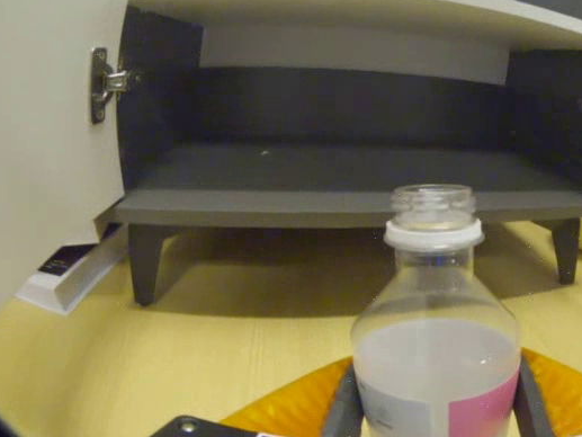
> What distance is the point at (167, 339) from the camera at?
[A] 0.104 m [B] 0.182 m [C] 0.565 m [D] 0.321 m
D
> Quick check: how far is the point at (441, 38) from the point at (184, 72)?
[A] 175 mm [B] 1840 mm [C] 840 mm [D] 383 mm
D
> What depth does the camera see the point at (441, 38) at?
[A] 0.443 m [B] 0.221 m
A
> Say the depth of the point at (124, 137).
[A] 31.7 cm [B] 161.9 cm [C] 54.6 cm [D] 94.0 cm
A
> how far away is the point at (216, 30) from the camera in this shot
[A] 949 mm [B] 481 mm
B
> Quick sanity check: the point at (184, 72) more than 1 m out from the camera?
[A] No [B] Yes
A
